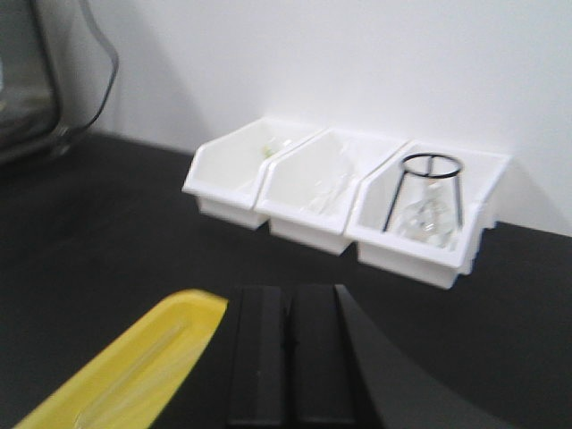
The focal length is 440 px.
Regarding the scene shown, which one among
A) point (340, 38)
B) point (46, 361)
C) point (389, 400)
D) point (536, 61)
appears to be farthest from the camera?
point (340, 38)

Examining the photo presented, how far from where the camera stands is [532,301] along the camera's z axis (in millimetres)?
545

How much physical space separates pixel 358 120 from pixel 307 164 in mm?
128

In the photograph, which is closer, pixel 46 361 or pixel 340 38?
pixel 46 361

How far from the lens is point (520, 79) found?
24.42 inches

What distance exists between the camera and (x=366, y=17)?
2.319 ft

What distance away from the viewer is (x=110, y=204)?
0.86 meters

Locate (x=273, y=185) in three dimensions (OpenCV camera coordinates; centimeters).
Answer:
(-1.8, -2.2, 69.6)

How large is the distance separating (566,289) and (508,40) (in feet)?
1.11

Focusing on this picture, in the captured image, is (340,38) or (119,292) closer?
(119,292)

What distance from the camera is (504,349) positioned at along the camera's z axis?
483 millimetres

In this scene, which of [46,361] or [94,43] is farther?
[94,43]

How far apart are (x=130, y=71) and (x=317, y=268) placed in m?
0.74

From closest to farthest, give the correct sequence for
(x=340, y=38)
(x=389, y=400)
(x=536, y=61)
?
1. (x=389, y=400)
2. (x=536, y=61)
3. (x=340, y=38)

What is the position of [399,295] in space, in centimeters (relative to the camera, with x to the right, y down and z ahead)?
(14.7, 12.4, 57.1)

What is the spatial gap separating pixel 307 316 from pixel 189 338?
1.499 feet

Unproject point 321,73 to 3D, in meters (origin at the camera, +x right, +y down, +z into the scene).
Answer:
(0.065, -0.227, 0.794)

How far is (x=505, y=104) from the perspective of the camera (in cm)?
64.5

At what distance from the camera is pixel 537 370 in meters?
0.46

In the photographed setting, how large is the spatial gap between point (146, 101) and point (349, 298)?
3.558 ft

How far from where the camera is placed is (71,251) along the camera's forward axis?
716 millimetres

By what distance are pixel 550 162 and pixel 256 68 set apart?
0.53 metres

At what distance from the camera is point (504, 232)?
2.251 ft
